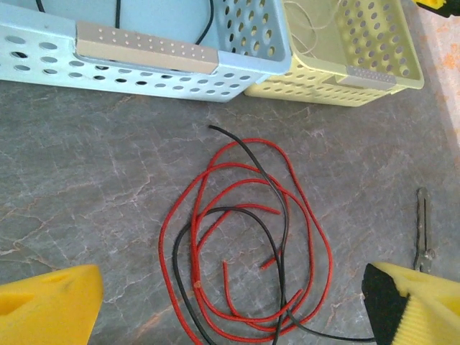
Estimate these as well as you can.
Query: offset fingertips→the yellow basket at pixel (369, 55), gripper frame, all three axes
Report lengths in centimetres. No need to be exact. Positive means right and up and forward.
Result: (18, 5, 33)
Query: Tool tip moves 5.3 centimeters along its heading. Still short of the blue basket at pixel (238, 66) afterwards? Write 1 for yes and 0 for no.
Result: 1
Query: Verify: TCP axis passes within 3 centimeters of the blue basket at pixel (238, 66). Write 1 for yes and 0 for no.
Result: 0
